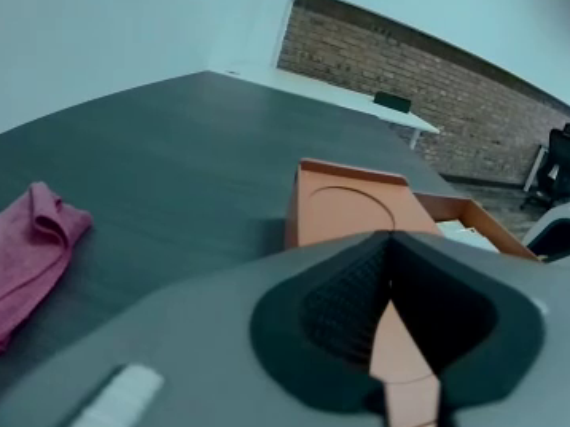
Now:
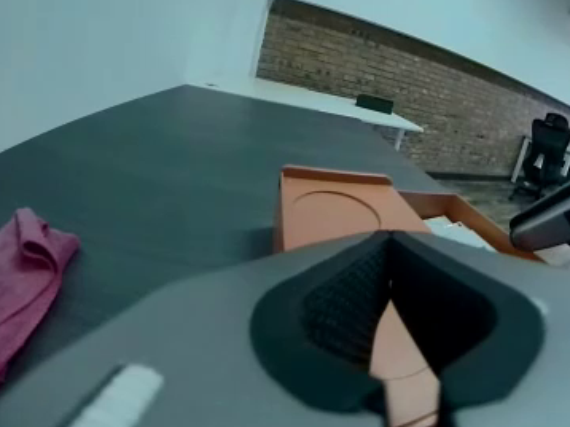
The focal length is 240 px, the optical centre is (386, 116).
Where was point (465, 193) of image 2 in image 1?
[478, 199]
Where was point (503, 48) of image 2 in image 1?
[525, 54]
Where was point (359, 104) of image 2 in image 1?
[376, 101]
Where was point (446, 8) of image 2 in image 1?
[470, 11]
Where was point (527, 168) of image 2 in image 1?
[541, 177]
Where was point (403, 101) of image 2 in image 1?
[421, 101]
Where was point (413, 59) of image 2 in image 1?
[433, 60]
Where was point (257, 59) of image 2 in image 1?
[279, 50]
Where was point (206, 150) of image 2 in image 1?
[225, 137]
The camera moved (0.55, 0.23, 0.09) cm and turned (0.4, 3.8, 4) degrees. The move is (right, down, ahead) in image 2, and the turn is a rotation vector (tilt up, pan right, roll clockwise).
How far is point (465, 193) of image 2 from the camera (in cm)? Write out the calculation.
In image 1: (478, 199)
Lens distortion: too large to triangulate
Depth: about 235.7 cm
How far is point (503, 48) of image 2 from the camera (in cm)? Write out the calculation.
In image 1: (525, 54)
Lens distortion: too large to triangulate
Depth: about 237.2 cm
